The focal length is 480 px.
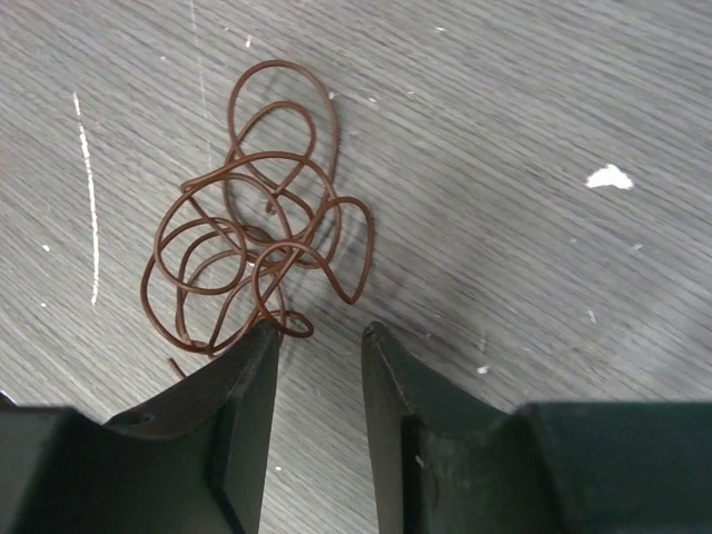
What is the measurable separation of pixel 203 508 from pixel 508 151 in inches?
4.66

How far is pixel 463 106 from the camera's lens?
142 mm

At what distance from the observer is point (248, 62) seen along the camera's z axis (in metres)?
0.157

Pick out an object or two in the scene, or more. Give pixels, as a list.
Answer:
- brown cables [251, 223]

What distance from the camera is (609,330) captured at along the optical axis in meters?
0.136

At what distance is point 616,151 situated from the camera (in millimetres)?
133

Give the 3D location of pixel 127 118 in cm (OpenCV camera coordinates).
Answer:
(-8.3, -5.4, 17.0)

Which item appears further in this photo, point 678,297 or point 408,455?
point 678,297

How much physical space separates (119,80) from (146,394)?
117mm

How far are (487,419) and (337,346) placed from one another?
85 mm

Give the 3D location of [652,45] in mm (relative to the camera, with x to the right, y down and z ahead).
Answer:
(77, -57, 129)

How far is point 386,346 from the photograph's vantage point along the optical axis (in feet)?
0.390

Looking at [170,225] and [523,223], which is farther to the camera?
[170,225]

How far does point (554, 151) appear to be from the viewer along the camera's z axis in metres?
0.136

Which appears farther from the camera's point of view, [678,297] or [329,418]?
[329,418]

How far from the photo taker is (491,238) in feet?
0.467

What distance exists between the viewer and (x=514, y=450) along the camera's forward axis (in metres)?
0.043

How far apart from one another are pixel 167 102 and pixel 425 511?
15.5 cm
